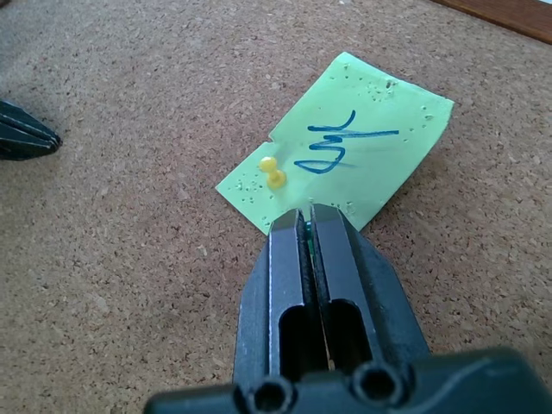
1. whats closer to the camera the spot at pixel <65, 179> or the yellow pushpin at <273, 176>
Return JSON.
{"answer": "yellow pushpin at <273, 176>"}
2. What is the depth value of the spot at pixel <481, 272>, in inches? Return JSON.
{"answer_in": 4.1}
3. Along the viewing direction, how far away is the spot at pixel <123, 197>, in inches? Return JSON.
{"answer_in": 5.5}
